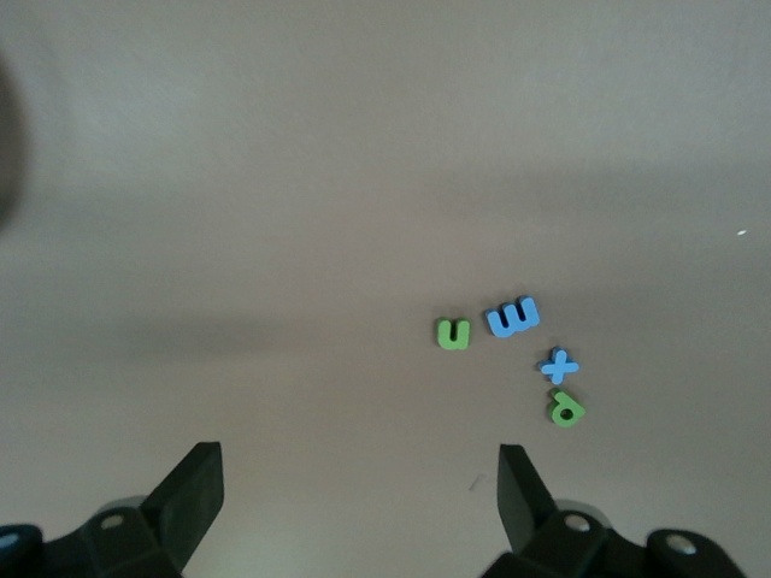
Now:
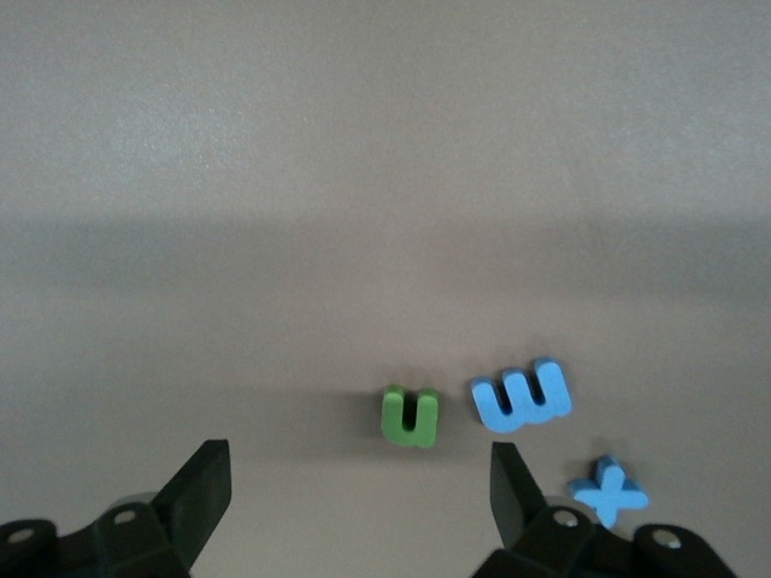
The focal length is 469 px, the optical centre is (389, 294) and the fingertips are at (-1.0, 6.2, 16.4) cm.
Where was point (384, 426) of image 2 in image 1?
[440, 340]
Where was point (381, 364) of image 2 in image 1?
[435, 304]
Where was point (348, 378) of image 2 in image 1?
[417, 314]
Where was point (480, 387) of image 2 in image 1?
[491, 314]
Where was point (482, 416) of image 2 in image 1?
[493, 329]
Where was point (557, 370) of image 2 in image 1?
[531, 301]
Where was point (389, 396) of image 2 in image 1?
[442, 323]
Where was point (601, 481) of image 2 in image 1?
[554, 359]
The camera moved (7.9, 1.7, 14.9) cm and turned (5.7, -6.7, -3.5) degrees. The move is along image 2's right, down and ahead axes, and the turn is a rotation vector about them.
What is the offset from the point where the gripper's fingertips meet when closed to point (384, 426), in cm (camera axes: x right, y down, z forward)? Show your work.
Same point in image 1: (440, 340)
Lens distortion: small
With the camera's turn undone = (440, 340) rotated by (-5.7, 6.7, 3.5) degrees = (493, 394)
Disparity in x = 493 - 384 = 109 px
Pixels from centre = 493 - 389 = 104 px
Depth = (focal length × move right - pixels from centre × move ahead) / disparity = (469 × 7.9 - 104 × 14.9) / 109 = (3705.1 - 1549.6) / 109 = 2155.5 / 109 = 19.8 cm
Right of the camera = (x - centre x) × depth / focal length = (384 - 389) × 19.8 / 469 = -0.2 cm
Down from the camera = (y - centre y) × depth / focal length = (426 - 294) × 19.8 / 469 = 5.6 cm
From the fingertips = (right, down, depth) - fingertips = (-0.2, 5.6, 19.8) - (-1.0, 6.2, 16.4) = (0.8, -0.6, 3.4) cm
Would closing now pinch that exact spot? no
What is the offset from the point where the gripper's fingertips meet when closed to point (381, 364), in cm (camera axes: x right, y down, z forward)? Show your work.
Same point in image 1: (435, 304)
Lens distortion: small
With the camera's turn undone = (435, 304) rotated by (-5.7, 6.7, 3.5) degrees = (490, 356)
Disparity in x = 490 - 381 = 109 px
Pixels from centre = 490 - 389 = 101 px
Depth = (focal length × move right - pixels from centre × move ahead) / disparity = (469 × 7.9 - 101 × 14.9) / 109 = (3705.1 - 1504.9) / 109 = 2200.2 / 109 = 20.2 cm
Right of the camera = (x - centre x) × depth / focal length = (381 - 389) × 20.2 / 469 = -0.3 cm
Down from the camera = (y - centre y) × depth / focal length = (364 - 294) × 20.2 / 469 = 3.0 cm
From the fingertips = (right, down, depth) - fingertips = (-0.3, 3.0, 20.2) - (-1.0, 6.2, 16.4) = (0.7, -3.2, 3.8) cm
Would closing now pinch that exact spot? no
